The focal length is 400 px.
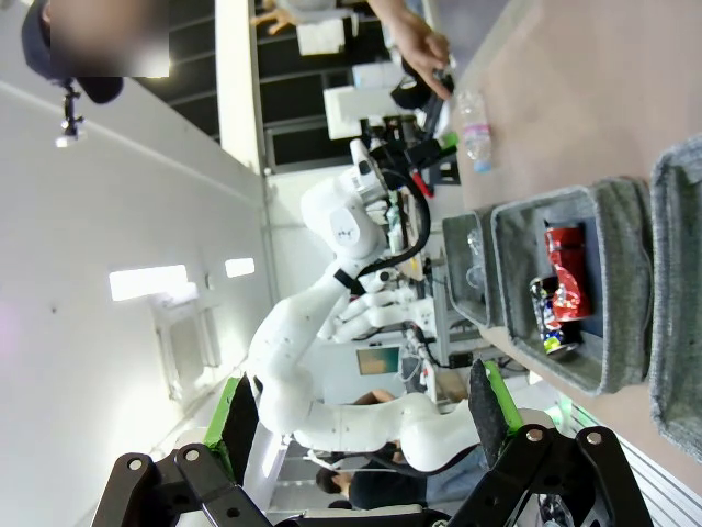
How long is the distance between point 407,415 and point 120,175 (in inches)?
95.49

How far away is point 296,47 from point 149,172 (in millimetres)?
4160

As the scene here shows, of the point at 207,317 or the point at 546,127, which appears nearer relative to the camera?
the point at 546,127

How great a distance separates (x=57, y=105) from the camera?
1.631m

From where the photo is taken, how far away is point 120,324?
83.54 inches

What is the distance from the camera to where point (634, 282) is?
1.072ft

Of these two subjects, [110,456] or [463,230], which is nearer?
[463,230]

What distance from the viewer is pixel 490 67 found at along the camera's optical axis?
674mm

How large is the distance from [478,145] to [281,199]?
537.6 centimetres

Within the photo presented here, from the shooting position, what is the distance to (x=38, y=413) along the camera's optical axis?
1.313 m

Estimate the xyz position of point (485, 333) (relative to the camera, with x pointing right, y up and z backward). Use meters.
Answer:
(0.349, -0.153, -0.982)

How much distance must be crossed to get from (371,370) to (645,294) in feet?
9.619

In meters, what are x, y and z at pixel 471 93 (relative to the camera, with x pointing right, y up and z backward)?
(0.251, 0.368, -0.744)

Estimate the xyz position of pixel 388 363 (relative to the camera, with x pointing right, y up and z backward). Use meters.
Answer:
(0.313, -0.709, -3.093)

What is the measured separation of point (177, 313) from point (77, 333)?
1.155 m

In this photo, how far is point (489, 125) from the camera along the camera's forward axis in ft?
2.445

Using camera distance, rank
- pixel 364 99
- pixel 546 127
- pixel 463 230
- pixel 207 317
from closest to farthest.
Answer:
1. pixel 546 127
2. pixel 463 230
3. pixel 207 317
4. pixel 364 99

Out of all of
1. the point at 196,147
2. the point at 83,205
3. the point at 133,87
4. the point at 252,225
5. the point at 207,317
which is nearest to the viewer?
the point at 83,205

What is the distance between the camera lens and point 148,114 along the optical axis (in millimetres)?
2770

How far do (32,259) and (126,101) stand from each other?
152.4 cm

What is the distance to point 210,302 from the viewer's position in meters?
3.570

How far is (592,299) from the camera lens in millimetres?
455

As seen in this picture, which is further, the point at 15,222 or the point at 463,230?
the point at 15,222
